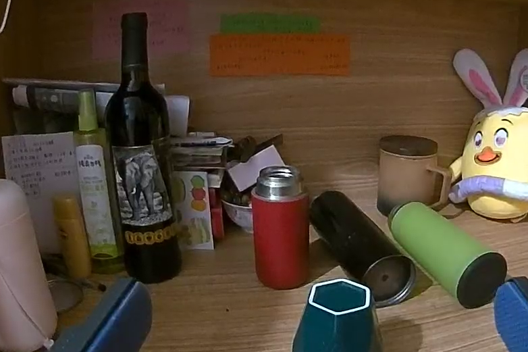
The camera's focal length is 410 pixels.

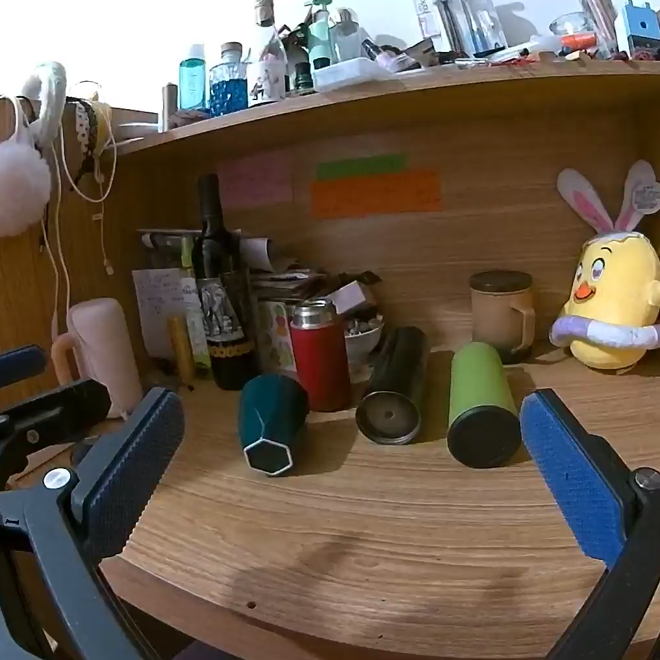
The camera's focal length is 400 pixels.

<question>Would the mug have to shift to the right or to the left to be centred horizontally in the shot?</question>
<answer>Right.</answer>
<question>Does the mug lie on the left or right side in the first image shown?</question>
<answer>Right.</answer>
